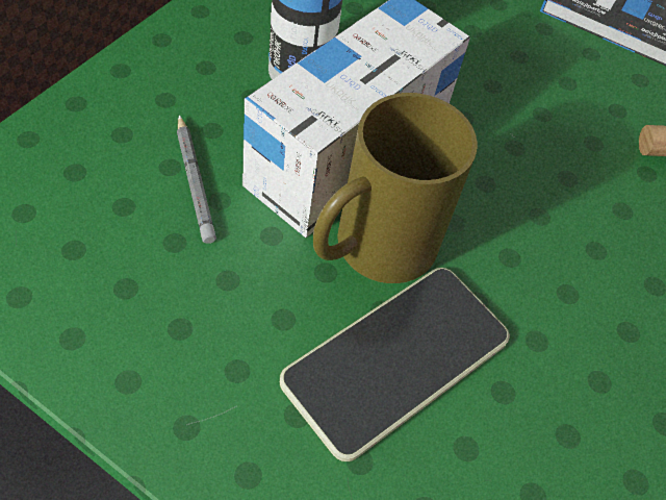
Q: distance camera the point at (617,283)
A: 59.8 centimeters
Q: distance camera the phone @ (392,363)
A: 53.3 centimeters
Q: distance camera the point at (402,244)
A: 53.6 centimeters
